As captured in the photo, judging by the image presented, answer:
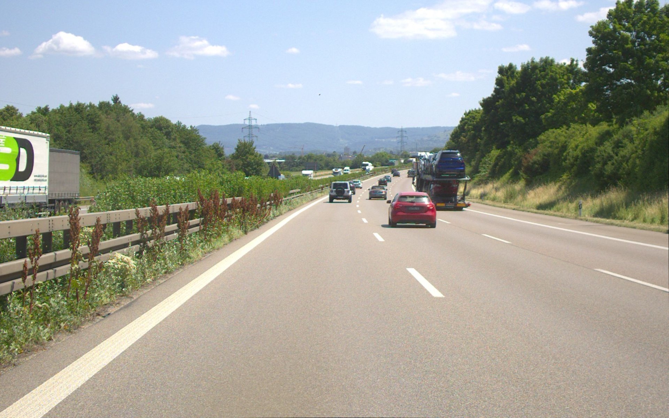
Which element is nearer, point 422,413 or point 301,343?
point 422,413

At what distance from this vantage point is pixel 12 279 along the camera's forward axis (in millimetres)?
12025

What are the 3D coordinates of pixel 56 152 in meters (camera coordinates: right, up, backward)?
(-11.91, 2.26, -51.63)

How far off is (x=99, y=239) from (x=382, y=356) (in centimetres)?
680

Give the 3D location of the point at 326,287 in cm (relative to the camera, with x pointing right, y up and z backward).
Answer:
(-9, -128, -1863)

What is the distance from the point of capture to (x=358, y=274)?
2149 centimetres

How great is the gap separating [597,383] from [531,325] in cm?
419

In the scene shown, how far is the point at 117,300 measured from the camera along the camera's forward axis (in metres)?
15.4

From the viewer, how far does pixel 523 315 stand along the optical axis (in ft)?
48.8

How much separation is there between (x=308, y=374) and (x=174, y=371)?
44.9 inches

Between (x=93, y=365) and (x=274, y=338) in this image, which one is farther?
(x=274, y=338)

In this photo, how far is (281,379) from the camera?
9.75 metres

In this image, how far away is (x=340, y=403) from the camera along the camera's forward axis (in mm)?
8760

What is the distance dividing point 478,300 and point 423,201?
28.7 meters

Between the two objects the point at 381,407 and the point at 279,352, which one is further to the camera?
the point at 279,352

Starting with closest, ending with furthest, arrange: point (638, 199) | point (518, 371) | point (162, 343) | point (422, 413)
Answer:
1. point (422, 413)
2. point (518, 371)
3. point (162, 343)
4. point (638, 199)

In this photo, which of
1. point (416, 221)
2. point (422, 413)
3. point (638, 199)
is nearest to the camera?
point (422, 413)

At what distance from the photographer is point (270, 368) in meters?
10.3

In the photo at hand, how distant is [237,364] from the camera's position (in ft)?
34.5

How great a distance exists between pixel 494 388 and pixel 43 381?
357cm

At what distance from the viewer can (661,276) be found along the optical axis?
72.3ft

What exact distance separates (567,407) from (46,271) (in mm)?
6962

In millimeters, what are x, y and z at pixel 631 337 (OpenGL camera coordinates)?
(3245, -1432, -12952)
